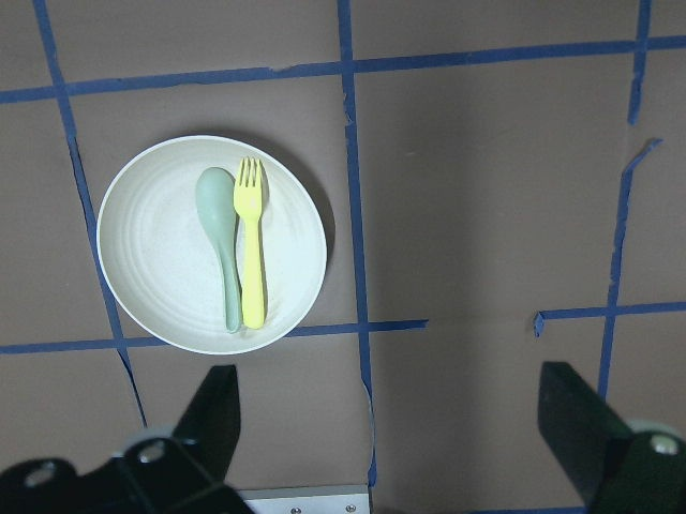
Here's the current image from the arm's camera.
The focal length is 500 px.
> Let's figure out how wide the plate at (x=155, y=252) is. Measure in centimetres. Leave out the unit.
19.9
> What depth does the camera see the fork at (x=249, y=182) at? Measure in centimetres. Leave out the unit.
42.3
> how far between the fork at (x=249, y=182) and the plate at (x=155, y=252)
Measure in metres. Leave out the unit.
0.116
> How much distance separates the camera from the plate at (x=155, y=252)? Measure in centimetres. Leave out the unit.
46.0
